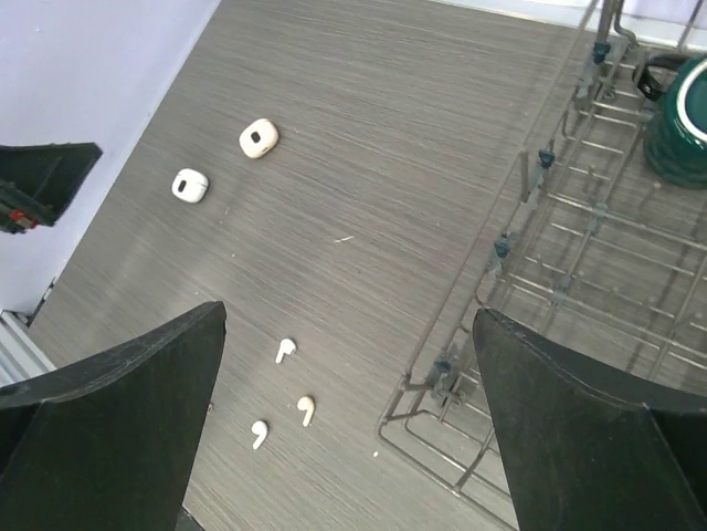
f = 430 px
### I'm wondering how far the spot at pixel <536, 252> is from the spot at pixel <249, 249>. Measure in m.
approximately 0.348 metres

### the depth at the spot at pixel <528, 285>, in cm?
approximately 43.0 centimetres

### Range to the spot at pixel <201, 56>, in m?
approximately 0.694 metres

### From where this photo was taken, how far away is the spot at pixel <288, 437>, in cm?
approximately 48.4 centimetres

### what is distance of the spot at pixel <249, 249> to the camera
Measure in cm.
approximately 56.7 centimetres

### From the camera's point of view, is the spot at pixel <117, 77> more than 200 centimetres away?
no

